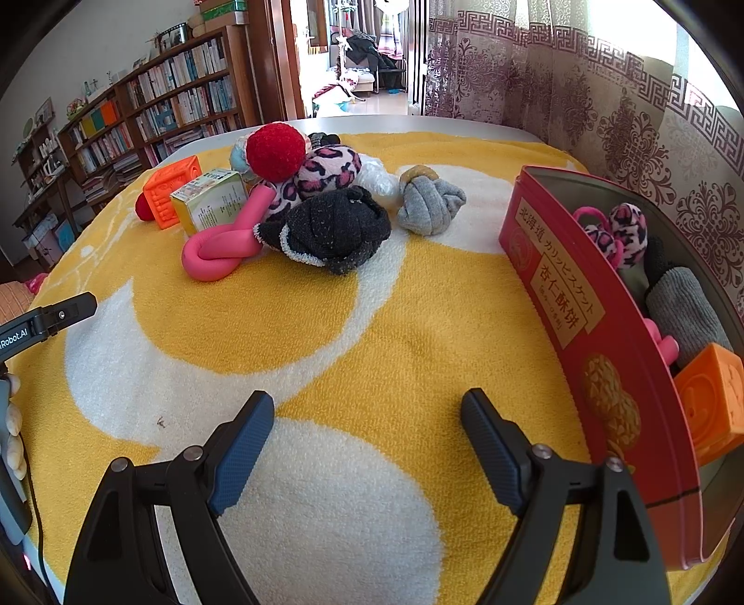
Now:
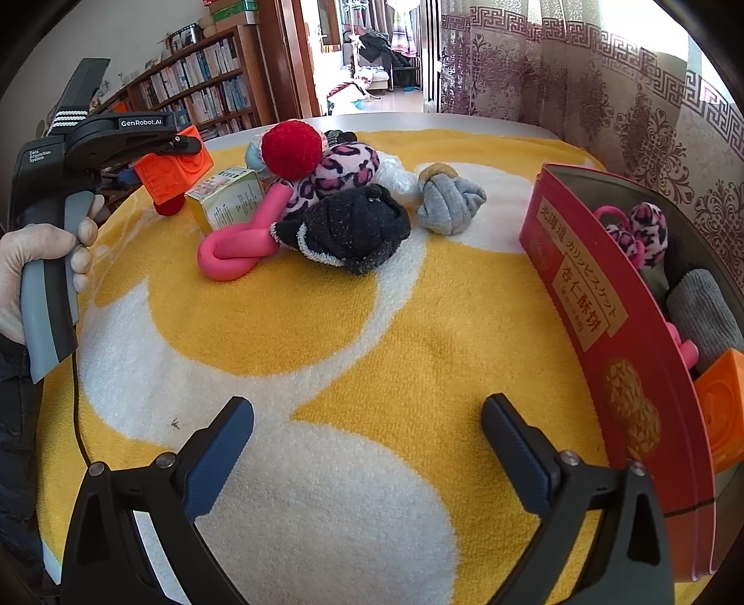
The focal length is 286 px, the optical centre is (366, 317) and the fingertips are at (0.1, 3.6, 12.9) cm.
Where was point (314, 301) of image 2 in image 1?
[295, 300]
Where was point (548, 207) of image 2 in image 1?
[526, 208]
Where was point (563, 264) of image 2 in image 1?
[541, 263]
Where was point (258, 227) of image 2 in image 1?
[241, 228]
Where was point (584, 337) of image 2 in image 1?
[562, 334]
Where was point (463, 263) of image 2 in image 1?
[443, 263]
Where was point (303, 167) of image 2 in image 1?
[286, 169]
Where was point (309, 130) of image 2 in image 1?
[293, 132]
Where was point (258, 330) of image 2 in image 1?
[241, 329]
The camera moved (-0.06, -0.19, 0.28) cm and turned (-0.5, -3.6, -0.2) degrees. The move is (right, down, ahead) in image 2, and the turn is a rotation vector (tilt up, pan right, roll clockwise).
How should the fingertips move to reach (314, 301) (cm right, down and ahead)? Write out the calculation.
Match in image 1: (295, 300)
Lens distortion: small
Without the rotation = (295, 300) rotated by (0.5, 3.6, 0.2) degrees = (314, 298)
Disparity in y = 298 - 301 = -3 px, too small to triangulate
Depth by eye ≈ 15.7 cm
Right of the camera = (x - centre x) * depth / focal length = (314 - 366) * 15.7 / 286 = -2.9 cm
Down from the camera = (y - centre y) * depth / focal length = (301 - 317) * 15.7 / 286 = -0.9 cm
Offset = (right, down, depth) - fingertips = (-2.9, -0.9, 15.7) - (0.1, 3.6, 12.9) = (-3.0, -4.5, 2.8) cm
Is that point where the fingertips would close? no
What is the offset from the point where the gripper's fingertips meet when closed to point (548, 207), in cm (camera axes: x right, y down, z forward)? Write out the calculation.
Match in image 1: (526, 208)
Lens distortion: too large to triangulate
Depth by eye ≈ 13.4 cm
Right of the camera ≈ 10.7 cm
Down from the camera ≈ -6.5 cm
Offset = (right, down, depth) - fingertips = (10.7, -6.5, 13.4) - (0.1, 3.6, 12.9) = (10.6, -10.1, 0.5) cm
Is that point where the fingertips would close? no
